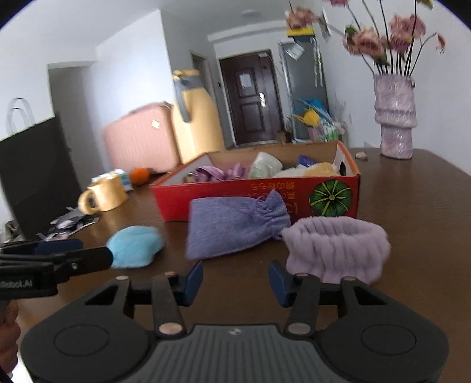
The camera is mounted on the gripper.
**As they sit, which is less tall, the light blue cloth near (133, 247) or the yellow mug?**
the light blue cloth

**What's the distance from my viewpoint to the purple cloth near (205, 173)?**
43.3 cm

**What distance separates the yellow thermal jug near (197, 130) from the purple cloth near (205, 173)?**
20.9 cm

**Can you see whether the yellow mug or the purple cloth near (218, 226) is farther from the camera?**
the yellow mug

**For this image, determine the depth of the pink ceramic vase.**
41.9 cm

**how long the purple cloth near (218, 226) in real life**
13.1 cm

